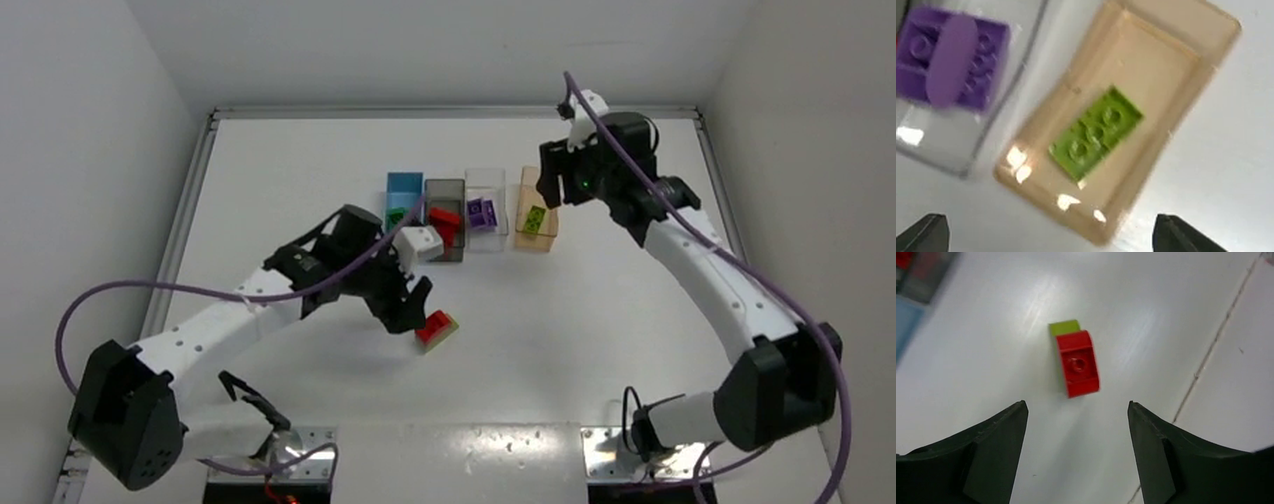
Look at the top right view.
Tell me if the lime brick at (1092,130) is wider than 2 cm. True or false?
true
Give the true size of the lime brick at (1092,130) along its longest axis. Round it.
~6 cm
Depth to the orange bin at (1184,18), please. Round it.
~35 cm
